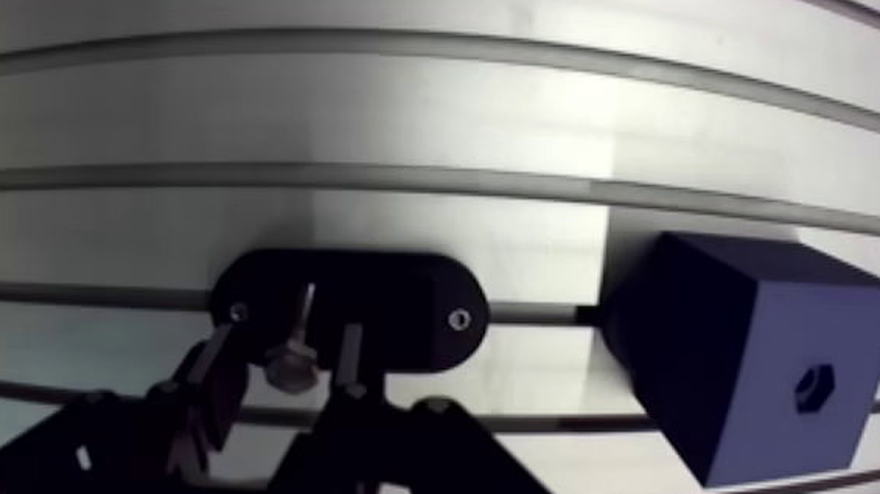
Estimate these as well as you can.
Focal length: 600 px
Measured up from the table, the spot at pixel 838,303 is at 69 millimetres.
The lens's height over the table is 217 millimetres.
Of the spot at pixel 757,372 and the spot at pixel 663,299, the spot at pixel 757,372 is higher.
